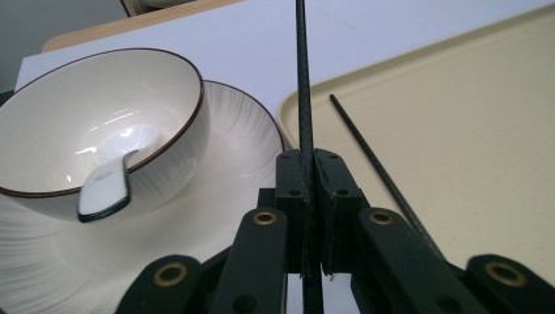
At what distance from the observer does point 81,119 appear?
18.5 centimetres

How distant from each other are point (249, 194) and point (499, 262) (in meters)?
0.144

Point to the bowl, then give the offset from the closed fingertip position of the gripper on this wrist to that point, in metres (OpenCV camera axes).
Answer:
(98, 118), offset (-0.131, -0.032, 0.078)

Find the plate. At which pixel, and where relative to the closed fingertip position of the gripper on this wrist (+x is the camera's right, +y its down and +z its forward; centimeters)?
(229,151), offset (-4.5, -1.1, 9.7)

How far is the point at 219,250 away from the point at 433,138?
6.80 inches

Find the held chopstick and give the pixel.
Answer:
(301, 79)

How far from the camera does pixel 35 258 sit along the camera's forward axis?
163mm

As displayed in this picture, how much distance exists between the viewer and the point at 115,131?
0.640 feet

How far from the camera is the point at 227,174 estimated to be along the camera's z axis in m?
0.199

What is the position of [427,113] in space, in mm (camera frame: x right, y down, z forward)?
(122, -35, 228)

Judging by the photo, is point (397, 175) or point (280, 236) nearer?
point (280, 236)

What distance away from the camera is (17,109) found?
0.532 feet

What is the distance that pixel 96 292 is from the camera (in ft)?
0.501

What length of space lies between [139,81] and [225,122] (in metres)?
0.066

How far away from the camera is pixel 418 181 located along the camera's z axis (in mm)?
189

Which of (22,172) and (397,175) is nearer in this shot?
(22,172)

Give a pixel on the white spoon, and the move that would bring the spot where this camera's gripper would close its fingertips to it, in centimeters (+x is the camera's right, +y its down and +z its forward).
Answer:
(114, 179), offset (-7.0, 0.2, -0.9)

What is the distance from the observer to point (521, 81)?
9.56 inches

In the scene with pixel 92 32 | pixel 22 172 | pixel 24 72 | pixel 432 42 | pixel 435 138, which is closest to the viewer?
pixel 22 172

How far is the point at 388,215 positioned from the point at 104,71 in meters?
0.194

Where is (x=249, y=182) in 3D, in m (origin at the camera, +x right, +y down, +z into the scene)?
(-0.018, 0.018, 0.191)
